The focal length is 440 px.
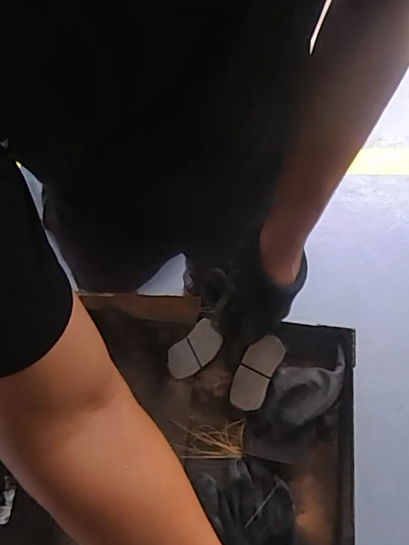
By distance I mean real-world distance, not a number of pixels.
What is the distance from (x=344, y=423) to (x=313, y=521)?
12.1cm

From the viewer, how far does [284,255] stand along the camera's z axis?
0.426 meters

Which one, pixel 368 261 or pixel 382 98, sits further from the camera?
pixel 368 261

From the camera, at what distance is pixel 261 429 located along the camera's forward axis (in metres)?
0.542

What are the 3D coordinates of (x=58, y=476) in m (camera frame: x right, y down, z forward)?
(-0.091, 0.127, 0.273)

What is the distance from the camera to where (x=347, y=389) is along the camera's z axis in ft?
1.812

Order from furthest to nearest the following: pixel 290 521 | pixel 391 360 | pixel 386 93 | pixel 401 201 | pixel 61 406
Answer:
pixel 401 201, pixel 391 360, pixel 290 521, pixel 386 93, pixel 61 406

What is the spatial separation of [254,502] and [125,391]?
0.972 feet

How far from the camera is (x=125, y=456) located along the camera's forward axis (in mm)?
297

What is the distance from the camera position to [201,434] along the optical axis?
548 millimetres

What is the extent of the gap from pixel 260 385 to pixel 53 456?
1.092 ft

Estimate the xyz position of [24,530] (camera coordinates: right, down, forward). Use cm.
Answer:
(-20.8, 29.7, 50.5)

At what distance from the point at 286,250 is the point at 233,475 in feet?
0.957

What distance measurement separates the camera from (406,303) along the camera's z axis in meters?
1.409

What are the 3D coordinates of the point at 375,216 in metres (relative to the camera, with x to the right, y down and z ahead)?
(0.594, -0.195, 1.518)

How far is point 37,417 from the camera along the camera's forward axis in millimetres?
256

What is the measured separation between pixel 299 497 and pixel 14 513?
0.336 metres

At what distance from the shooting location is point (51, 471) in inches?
10.68

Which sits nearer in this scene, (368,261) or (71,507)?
(71,507)

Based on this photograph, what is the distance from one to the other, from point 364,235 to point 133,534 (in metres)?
1.349

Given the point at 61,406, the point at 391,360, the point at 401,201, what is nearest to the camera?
the point at 61,406

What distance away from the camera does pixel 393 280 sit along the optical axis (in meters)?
1.426
